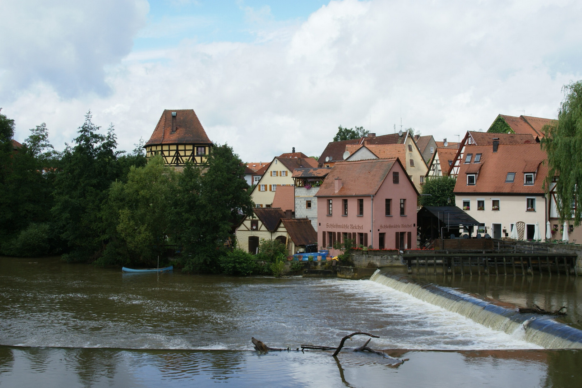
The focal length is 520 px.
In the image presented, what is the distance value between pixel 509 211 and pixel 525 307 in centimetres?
2211

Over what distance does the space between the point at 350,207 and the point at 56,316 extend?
2177 centimetres

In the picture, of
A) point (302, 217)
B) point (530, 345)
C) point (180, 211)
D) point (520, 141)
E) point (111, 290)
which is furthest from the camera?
point (520, 141)

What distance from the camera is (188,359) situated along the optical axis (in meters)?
17.1

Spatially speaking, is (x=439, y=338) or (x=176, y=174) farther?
(x=176, y=174)

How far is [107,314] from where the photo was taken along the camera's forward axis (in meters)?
23.9

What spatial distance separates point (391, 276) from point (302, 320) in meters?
10.3

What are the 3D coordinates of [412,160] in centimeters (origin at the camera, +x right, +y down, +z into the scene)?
(1375, -380, 5872)

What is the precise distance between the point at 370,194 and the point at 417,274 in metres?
7.05

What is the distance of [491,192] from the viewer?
140ft

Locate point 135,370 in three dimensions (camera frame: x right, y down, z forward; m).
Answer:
(-4.75, 5.39, 15.84)

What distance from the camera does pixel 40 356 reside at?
17.5m

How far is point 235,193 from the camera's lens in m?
38.8

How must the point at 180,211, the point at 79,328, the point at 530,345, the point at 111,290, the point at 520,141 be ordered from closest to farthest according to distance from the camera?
the point at 530,345 < the point at 79,328 < the point at 111,290 < the point at 180,211 < the point at 520,141

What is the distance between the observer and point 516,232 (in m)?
37.5

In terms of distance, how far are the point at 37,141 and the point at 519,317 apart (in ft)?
181

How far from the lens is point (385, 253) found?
34.5 metres

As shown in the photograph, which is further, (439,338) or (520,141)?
(520,141)

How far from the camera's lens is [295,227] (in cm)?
4150

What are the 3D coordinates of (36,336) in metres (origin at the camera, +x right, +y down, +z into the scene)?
(-9.90, 5.53, 20.20)

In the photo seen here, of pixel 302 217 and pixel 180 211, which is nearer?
pixel 180 211

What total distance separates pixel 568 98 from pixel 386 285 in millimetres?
16027

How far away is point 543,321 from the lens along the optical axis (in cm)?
1827
